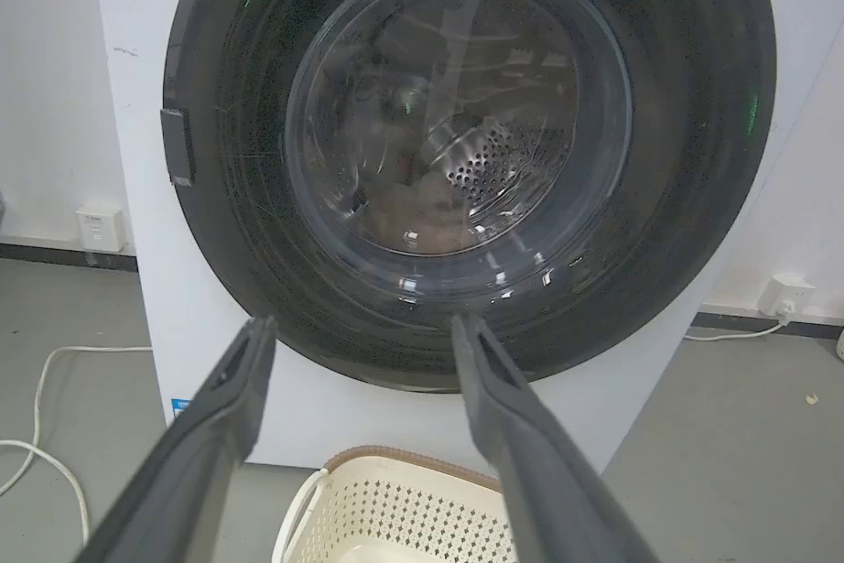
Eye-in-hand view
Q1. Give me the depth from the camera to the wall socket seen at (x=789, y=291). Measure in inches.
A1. 41.8 in

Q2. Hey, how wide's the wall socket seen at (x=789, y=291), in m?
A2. 0.108 m

